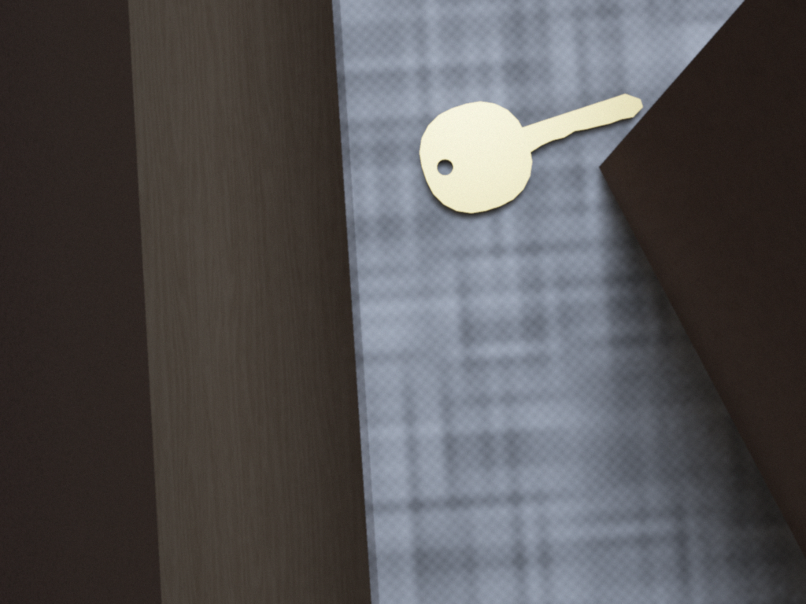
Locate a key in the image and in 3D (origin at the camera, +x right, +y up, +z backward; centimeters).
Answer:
(499, 149), at (2.3, 3.6, -31.6)

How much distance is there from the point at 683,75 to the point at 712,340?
9.0 cm

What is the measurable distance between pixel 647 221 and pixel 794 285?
0.081 m

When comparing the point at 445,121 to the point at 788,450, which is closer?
the point at 788,450

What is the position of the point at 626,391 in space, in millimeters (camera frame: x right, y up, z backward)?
(54, -21, -316)

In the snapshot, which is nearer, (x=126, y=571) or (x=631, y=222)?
(x=631, y=222)

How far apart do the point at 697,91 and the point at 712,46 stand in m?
0.018

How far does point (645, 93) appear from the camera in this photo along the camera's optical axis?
12.61 inches

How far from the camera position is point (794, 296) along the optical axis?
0.728ft

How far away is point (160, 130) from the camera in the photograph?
3.507 feet

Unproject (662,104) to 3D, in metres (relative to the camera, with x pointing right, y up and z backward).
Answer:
(0.047, 0.036, -0.241)

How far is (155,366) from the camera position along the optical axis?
105.8 centimetres

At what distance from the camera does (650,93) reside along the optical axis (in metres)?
0.320

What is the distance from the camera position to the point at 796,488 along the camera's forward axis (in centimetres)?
28.8

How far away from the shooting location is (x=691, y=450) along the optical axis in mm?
315

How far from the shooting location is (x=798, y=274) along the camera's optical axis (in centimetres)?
21.4

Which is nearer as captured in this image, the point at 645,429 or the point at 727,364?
the point at 727,364
